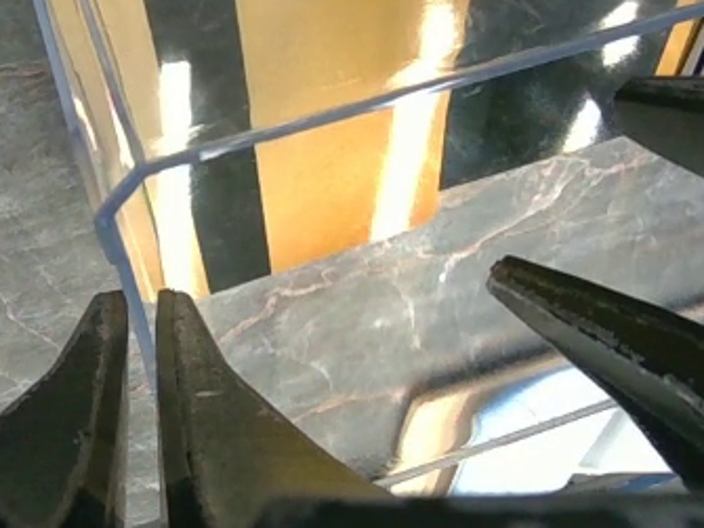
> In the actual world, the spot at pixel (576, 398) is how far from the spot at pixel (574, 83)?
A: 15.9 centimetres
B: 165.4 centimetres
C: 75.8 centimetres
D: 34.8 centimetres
A
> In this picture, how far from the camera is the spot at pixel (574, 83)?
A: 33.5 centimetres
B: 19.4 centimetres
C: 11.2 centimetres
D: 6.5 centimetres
B
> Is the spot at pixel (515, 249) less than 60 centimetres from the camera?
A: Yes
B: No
A
